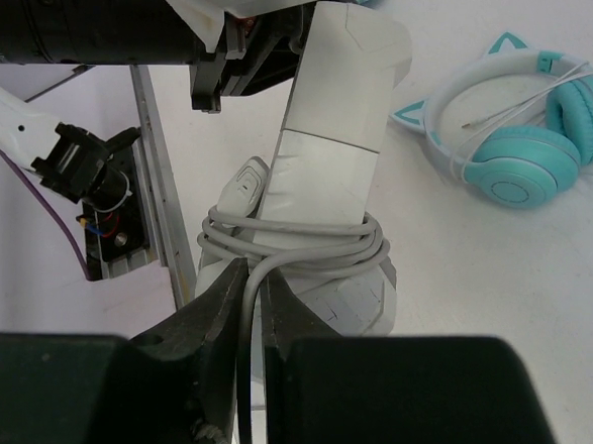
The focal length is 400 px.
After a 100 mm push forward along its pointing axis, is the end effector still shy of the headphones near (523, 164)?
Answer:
Yes.
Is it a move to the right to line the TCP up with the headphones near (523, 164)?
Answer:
Yes.
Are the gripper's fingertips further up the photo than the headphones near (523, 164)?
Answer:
No.
